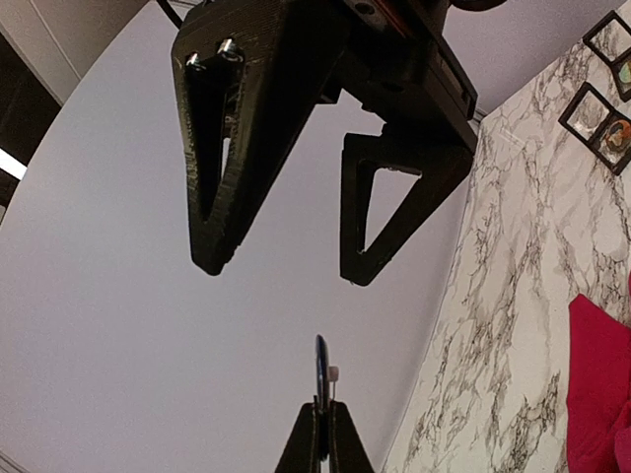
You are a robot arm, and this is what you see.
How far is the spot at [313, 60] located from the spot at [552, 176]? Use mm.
The straight-line distance between the spot at [313, 60] and the spot at [552, 176] is 500 mm.
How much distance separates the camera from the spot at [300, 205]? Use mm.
The spot at [300, 205] lies at roughly 640 mm from the camera.
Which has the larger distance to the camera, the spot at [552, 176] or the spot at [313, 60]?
Of the two, the spot at [552, 176] and the spot at [313, 60], the farther is the spot at [552, 176].
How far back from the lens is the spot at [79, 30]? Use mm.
The distance from the camera to the spot at [79, 30] is 1341 mm.
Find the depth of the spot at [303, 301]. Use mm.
The estimated depth of the spot at [303, 301] from the camera is 609 mm.
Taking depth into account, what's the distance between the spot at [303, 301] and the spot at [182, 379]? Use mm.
The distance of the spot at [303, 301] from the spot at [182, 379] is about 272 mm.
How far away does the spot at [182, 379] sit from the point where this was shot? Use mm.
The spot at [182, 379] has a depth from the camera of 541 mm.
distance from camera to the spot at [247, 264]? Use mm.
Seen from the camera, the spot at [247, 264] lies at a depth of 602 mm.
